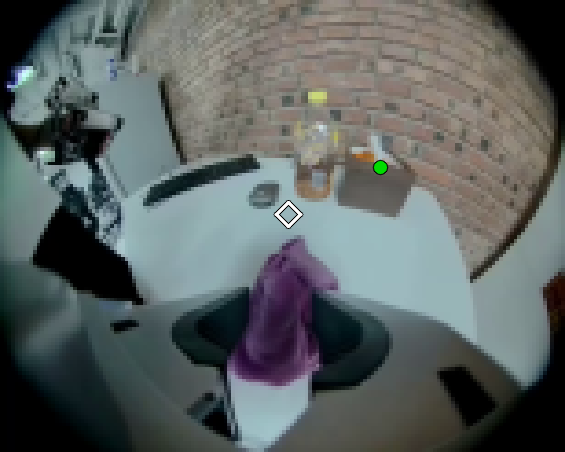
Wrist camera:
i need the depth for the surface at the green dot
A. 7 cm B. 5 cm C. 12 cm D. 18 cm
D
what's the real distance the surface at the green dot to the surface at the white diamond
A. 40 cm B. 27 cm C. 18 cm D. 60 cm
C
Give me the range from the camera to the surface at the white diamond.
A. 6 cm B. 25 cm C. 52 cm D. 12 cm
B
